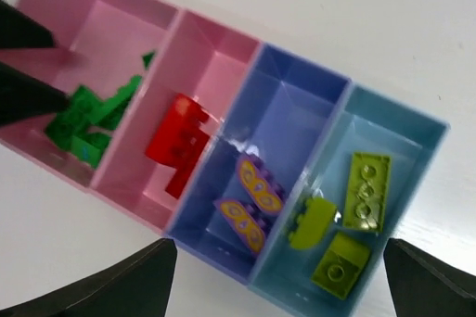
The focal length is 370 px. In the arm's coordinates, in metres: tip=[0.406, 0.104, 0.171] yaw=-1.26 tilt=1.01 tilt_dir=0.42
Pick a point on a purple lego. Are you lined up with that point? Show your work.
Purple lego: at (267, 194)
Going straight down, the gripper lands at: (313, 245)
Gap right in the picture: about -0.037 m
Gap up in the picture: about 0.042 m
Picture right, in the arm's axes = (cos(yaw), sin(yaw)) = (cos(-1.26), sin(-1.26)) = (0.306, -0.952)
Picture up, in the arm's axes = (-sin(yaw), cos(yaw)) = (0.952, 0.306)
Move = gap right * picture right + gap up * picture up = -0.037 * (0.306, -0.952) + 0.042 * (0.952, 0.306) = (0.029, 0.048) m
New position = tip + move = (0.406, 0.104) + (0.029, 0.048) = (0.435, 0.152) m
Length of the move = sqrt(0.029^2 + 0.048^2) = 0.056 m
Lined up (within 0.02 m)? 0.056 >= 0.02, so no
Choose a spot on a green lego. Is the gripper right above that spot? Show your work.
Green lego: at (338, 272)
Going straight down, the gripper lands at: (313, 245)
Gap right in the picture: about 0.018 m
Gap up in the picture: about -0.022 m
Picture right, in the arm's axes = (cos(yaw), sin(yaw)) = (cos(-1.26), sin(-1.26)) = (0.306, -0.952)
Picture up, in the arm's axes = (-sin(yaw), cos(yaw)) = (0.952, 0.306)
Move = gap right * picture right + gap up * picture up = 0.018 * (0.306, -0.952) + (-0.022) * (0.952, 0.306) = (-0.015, -0.024) m
New position = tip + move = (0.406, 0.104) + (-0.015, -0.024) = (0.391, 0.080) m
Length of the move = sqrt((-0.015)^2 + (-0.024)^2) = 0.028 m
Lined up (within 0.02 m)? 0.028 >= 0.02, so no
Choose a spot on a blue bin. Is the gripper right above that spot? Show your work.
Blue bin: at (375, 124)
Going straight down, the gripper lands at: (313, 245)
Gap right in the picture: about 0.054 m
Gap up in the picture: about 0.106 m
Picture right, in the arm's axes = (cos(yaw), sin(yaw)) = (cos(-1.26), sin(-1.26)) = (0.306, -0.952)
Picture up, in the arm's axes = (-sin(yaw), cos(yaw)) = (0.952, 0.306)
Move = gap right * picture right + gap up * picture up = 0.054 * (0.306, -0.952) + 0.106 * (0.952, 0.306) = (0.117, -0.019) m
New position = tip + move = (0.406, 0.104) + (0.117, -0.019) = (0.523, 0.085) m
Length of the move = sqrt(0.117^2 + (-0.019)^2) = 0.119 m
Lined up (within 0.02 m)? 0.119 >= 0.02, so no
